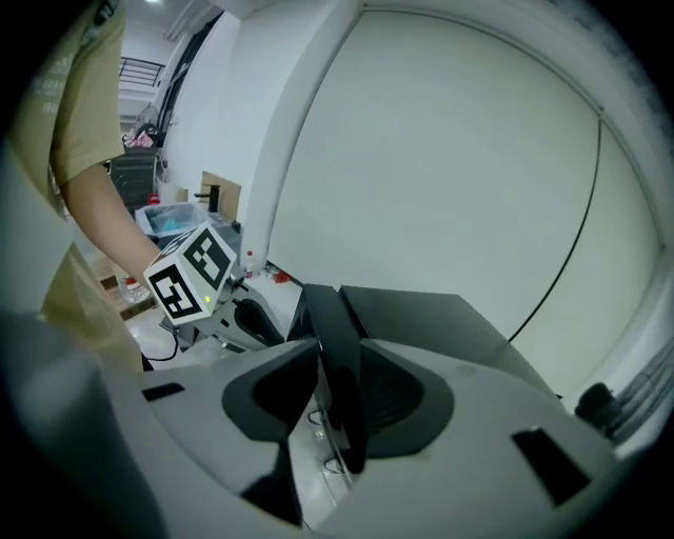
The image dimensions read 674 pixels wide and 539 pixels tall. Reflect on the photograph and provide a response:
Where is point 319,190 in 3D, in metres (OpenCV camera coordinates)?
(-0.112, -0.415, 0.855)

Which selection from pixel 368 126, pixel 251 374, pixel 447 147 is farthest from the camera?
pixel 368 126

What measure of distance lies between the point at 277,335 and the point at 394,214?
0.728 m

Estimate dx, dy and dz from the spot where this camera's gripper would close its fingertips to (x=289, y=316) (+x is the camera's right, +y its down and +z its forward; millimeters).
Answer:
(-329, 304, 904)

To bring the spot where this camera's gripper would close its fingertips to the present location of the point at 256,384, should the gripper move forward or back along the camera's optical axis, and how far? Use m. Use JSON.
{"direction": "back", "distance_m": 0.049}

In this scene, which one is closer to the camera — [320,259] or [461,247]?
[461,247]

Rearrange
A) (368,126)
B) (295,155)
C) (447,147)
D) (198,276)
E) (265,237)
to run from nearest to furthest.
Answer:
(198,276) → (447,147) → (368,126) → (295,155) → (265,237)

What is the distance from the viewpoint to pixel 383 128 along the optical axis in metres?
0.634

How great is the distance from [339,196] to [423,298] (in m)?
0.725

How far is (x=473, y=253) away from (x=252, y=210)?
3.998ft

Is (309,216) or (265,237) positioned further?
(265,237)

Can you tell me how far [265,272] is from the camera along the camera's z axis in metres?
1.191

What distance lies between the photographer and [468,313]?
0.275 meters

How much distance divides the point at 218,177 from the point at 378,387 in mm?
1323

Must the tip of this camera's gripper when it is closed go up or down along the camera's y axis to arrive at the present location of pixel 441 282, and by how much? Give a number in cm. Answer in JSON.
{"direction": "down", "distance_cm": 4.9}

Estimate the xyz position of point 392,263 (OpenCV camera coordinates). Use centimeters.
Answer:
(28.0, 0.3, 81.8)

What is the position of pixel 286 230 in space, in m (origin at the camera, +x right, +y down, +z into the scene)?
(-0.349, -0.221, 1.021)

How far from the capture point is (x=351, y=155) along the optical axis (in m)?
0.734

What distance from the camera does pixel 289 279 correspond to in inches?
48.78

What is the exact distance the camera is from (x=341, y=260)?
0.929 meters

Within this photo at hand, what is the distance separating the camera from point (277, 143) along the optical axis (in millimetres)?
738

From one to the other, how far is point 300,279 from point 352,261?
1.350 feet

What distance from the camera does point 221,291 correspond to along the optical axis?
0.536 feet

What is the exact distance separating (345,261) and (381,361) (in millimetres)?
838

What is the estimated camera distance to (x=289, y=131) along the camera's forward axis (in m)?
0.744

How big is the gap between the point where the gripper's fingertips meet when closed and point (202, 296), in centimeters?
11.8

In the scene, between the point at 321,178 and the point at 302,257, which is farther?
the point at 302,257
